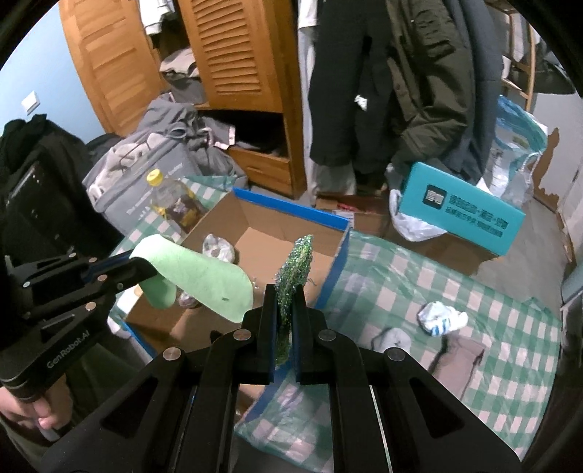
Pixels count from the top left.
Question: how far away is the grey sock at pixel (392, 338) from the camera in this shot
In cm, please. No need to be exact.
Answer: The depth is 29 cm.

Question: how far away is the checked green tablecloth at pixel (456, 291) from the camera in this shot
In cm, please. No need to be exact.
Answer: The depth is 31 cm.

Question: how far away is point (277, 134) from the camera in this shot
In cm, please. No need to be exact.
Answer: The depth is 116 cm.

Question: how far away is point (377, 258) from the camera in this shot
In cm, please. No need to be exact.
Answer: The depth is 37 cm.

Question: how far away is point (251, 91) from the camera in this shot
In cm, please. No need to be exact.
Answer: The depth is 66 cm.

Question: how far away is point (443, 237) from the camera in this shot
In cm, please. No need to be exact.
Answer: The depth is 47 cm.

